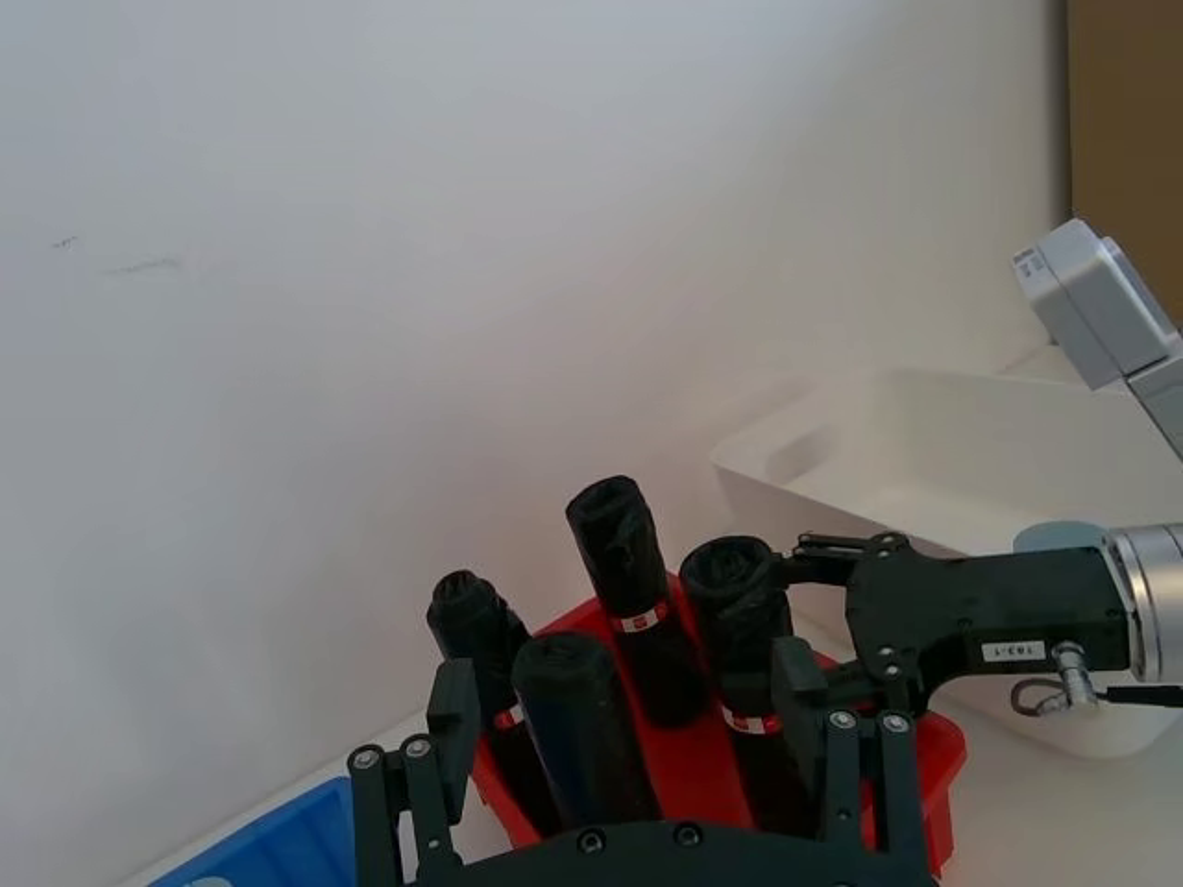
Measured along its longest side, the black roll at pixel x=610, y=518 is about 16 centimetres.
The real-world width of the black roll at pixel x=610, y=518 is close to 4 centimetres.
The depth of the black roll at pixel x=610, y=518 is 39 centimetres.
